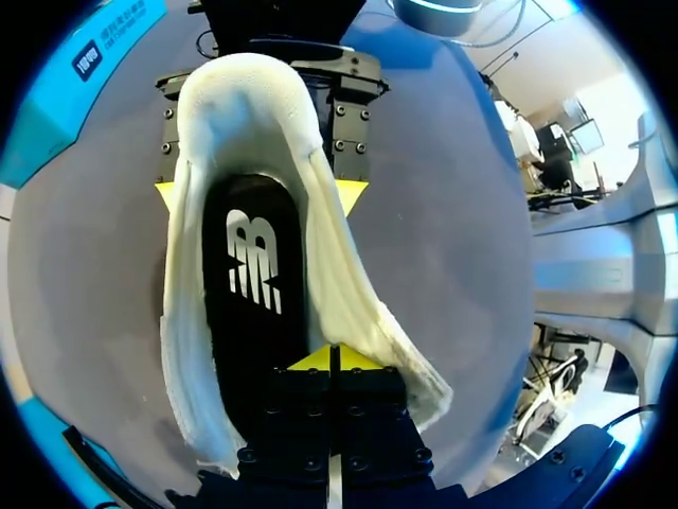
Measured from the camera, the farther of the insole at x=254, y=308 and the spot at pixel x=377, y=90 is the insole at x=254, y=308.
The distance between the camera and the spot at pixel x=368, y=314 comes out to 0.091 metres.
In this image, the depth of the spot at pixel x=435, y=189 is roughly 0.194 metres.
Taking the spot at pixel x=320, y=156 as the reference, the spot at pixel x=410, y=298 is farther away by 0.108 metres.
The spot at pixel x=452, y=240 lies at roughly 0.196 metres from the camera.
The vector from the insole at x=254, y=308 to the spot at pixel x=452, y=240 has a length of 0.182 metres.
